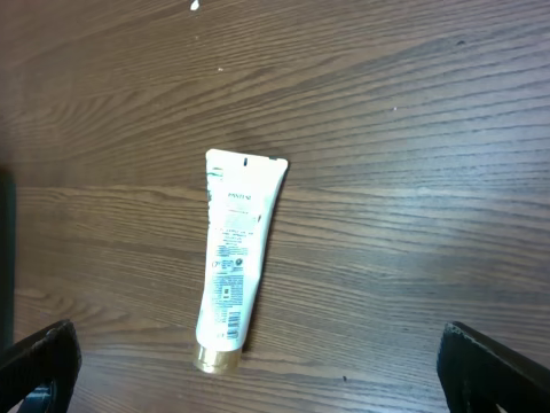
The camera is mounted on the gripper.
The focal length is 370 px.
camera proximity pixel <41, 246> vs pixel <171, 38> = pixel <171, 38>
pixel <354, 271> depth (from camera) = 0.336 metres
pixel <226, 113> observed depth = 0.396 metres
pixel <150, 343> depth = 0.452 metres
deeper of pixel <366, 65> and pixel <545, 291> = pixel <366, 65>
